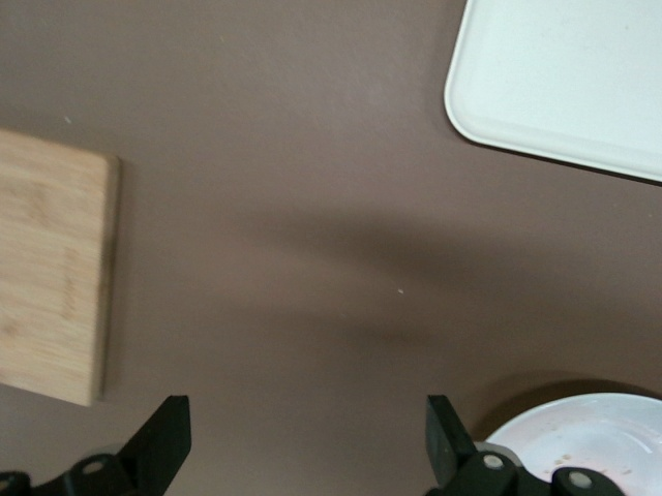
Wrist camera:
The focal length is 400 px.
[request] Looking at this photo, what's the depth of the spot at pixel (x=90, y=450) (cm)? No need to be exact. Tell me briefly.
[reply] The depth is 41 centimetres.
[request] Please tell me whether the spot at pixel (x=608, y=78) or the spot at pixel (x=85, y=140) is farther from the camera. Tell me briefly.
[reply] I'd go with the spot at pixel (x=85, y=140).
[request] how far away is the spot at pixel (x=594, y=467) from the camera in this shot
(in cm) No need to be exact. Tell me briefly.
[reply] It's roughly 35 centimetres from the lens.
